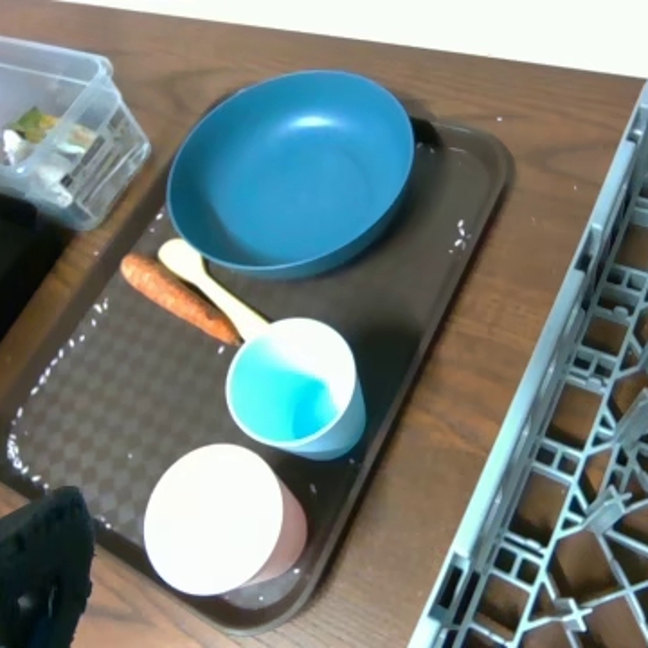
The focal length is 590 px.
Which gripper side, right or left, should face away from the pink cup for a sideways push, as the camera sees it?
right
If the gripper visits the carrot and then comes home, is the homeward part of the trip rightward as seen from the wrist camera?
yes
